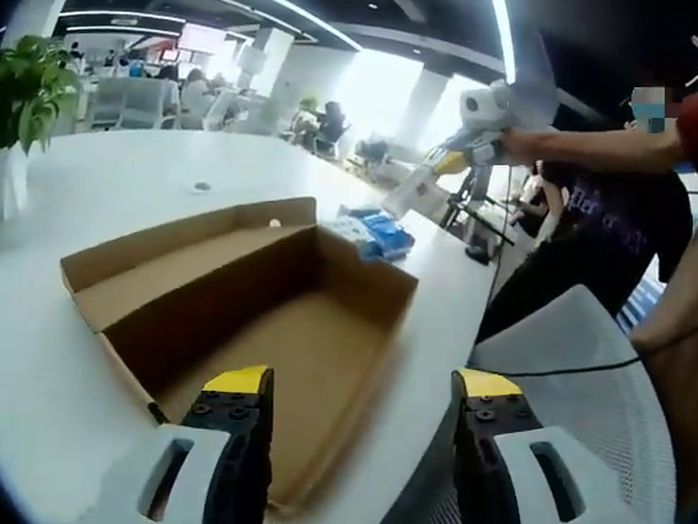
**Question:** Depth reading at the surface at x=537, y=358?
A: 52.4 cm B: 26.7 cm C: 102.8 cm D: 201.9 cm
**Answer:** B

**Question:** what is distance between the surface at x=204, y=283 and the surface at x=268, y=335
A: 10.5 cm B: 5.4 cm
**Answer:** A

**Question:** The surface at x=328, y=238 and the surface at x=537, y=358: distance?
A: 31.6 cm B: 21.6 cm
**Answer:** A

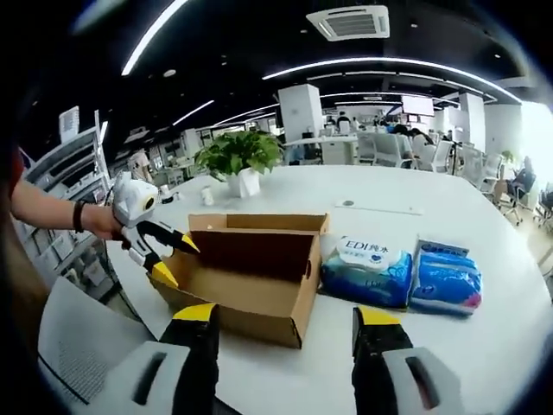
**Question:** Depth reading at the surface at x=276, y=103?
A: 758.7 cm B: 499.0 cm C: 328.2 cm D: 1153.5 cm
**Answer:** B

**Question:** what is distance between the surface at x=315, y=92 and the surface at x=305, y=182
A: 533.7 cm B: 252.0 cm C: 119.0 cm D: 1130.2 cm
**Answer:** A

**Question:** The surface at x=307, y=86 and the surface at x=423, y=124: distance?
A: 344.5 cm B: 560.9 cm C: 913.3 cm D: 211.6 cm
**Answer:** A

